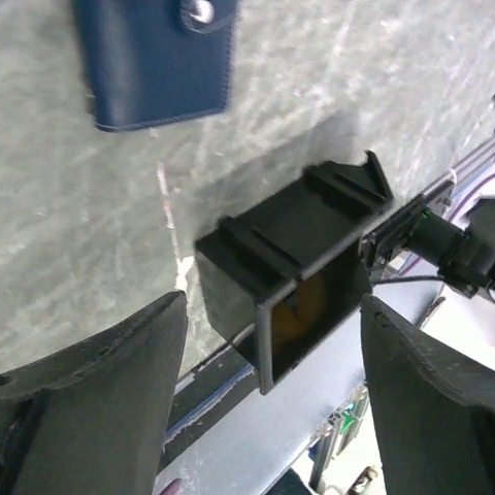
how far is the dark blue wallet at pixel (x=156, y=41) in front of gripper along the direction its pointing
11.6 cm.
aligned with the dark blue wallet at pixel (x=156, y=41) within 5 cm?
no
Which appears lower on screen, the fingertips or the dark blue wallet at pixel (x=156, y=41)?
The fingertips.
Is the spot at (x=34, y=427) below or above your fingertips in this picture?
Below.
